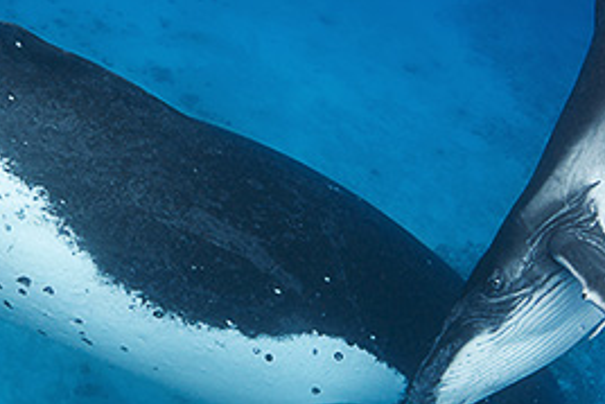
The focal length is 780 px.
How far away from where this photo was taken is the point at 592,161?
333 cm

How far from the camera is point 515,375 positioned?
481 cm

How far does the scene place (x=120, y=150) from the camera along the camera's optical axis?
488 cm

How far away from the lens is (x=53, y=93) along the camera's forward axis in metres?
4.82

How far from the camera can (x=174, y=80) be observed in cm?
1169

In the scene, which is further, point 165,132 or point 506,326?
point 165,132

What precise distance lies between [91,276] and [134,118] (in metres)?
1.08

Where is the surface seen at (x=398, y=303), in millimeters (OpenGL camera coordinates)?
(598, -671, -5544)

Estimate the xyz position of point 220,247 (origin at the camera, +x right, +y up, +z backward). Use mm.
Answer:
(-542, -288, -5040)

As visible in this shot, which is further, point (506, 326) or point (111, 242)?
point (111, 242)

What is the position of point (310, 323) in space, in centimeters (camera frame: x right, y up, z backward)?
(2, -79, -532)

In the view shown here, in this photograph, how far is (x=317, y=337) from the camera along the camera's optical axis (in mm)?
5366

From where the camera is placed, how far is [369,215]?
19.1 feet

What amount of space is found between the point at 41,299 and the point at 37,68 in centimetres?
164

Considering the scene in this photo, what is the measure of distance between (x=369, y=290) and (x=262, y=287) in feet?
2.44

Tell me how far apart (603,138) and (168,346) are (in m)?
3.21

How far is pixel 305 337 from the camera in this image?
5351 millimetres

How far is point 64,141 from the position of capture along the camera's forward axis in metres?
4.80

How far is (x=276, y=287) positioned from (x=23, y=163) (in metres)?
1.82

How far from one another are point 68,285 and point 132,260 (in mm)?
530
